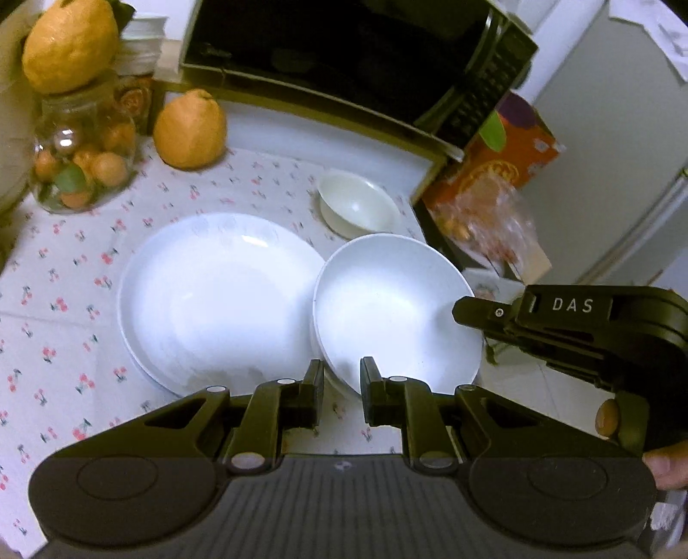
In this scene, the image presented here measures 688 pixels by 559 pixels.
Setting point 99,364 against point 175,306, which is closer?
point 99,364

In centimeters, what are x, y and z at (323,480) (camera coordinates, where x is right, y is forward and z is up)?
(-0.3, 5.3, -3.6)

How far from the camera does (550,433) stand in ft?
0.195

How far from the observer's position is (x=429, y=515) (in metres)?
0.043

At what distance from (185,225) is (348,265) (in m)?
0.149

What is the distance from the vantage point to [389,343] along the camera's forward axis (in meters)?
0.213

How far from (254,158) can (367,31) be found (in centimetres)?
23.6

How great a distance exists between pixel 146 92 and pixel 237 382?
357mm

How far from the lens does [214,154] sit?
1.138ft

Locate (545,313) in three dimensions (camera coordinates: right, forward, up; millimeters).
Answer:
(88, 116, -10)

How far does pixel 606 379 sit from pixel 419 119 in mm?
417

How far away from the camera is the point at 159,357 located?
0.193m

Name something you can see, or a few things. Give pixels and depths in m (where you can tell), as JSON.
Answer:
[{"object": "large white bowl", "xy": [396, 310], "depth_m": 0.222}, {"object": "small cream bowl", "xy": [359, 207], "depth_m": 0.428}, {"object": "cherry-print cloth", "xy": [65, 310]}]

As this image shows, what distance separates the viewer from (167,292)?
234 millimetres

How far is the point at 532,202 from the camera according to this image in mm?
728

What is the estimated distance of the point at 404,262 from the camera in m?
0.216

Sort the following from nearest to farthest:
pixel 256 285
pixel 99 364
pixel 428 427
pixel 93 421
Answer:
pixel 428 427 < pixel 93 421 < pixel 99 364 < pixel 256 285

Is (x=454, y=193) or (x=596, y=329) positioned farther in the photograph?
(x=454, y=193)
